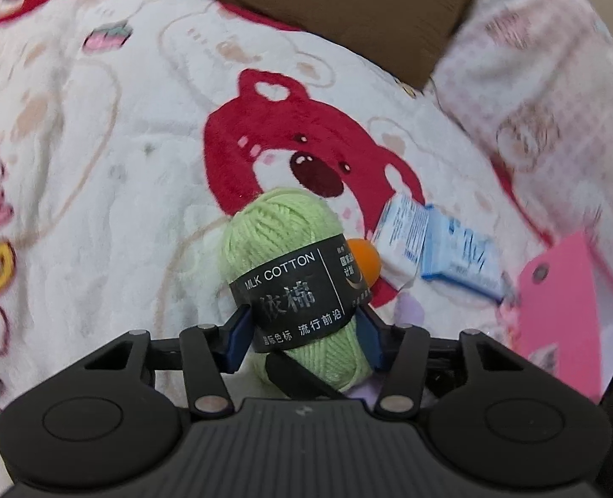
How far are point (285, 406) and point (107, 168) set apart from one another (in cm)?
20.5

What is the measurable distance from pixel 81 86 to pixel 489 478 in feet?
1.126

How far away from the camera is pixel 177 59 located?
26.7 cm

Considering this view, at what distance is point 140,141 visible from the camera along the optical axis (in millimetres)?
206

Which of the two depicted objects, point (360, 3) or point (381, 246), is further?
point (360, 3)

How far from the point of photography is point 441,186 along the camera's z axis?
1.157ft

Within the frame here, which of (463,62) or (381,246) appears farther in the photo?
(463,62)

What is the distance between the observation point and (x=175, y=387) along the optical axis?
0.140 meters

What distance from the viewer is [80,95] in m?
0.199

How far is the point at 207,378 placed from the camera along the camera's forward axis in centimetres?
7.3

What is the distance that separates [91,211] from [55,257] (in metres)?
0.040

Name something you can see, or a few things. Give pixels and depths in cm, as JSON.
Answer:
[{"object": "pink card", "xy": [560, 308], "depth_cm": 25.8}, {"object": "yarn", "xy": [281, 232], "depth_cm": 14.6}]

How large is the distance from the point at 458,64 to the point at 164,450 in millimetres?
543

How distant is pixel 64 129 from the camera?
0.592ft

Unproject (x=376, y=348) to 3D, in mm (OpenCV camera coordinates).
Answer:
(25, 35, 106)

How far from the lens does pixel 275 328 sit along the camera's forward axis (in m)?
0.136

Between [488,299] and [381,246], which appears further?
[488,299]

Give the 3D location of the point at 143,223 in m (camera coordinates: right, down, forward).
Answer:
(-0.103, -0.016, 0.181)
